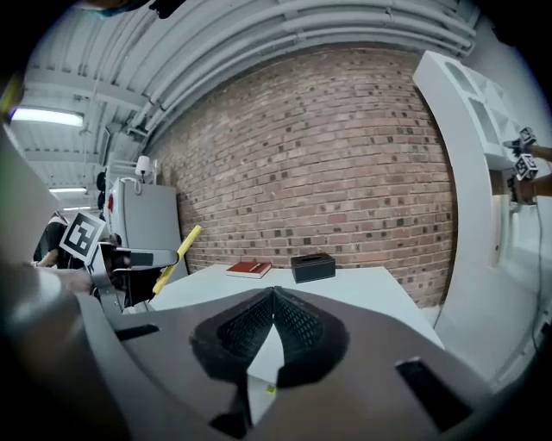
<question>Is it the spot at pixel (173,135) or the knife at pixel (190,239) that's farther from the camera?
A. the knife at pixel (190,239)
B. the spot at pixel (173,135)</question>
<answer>B.</answer>
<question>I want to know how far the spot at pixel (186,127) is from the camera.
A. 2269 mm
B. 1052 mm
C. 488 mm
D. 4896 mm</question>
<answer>B.</answer>
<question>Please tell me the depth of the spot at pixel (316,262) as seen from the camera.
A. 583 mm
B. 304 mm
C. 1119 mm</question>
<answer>A.</answer>
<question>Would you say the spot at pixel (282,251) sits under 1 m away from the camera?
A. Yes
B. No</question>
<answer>A.</answer>
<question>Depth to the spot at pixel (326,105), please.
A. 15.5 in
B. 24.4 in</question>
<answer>B.</answer>
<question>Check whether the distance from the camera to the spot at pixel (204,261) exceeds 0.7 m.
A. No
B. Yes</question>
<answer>B.</answer>
